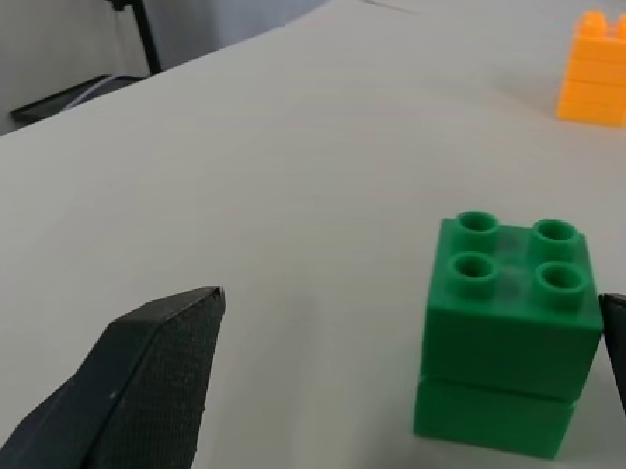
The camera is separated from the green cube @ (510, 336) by 9.7 cm.
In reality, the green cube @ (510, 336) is 3.0 cm wide.
